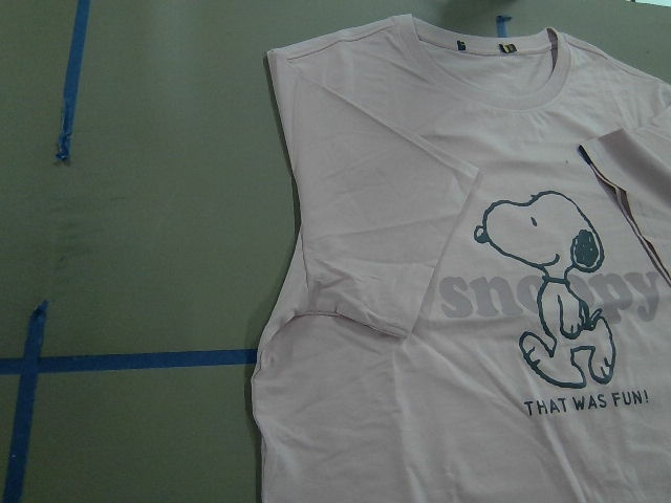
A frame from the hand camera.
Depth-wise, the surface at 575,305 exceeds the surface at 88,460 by 108 mm.
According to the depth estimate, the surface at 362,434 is 329 mm from the camera.
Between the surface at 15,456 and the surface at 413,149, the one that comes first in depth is the surface at 15,456.
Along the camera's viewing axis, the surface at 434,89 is 458 mm out.
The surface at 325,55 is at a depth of 447 mm.
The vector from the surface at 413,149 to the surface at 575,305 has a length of 188 mm.
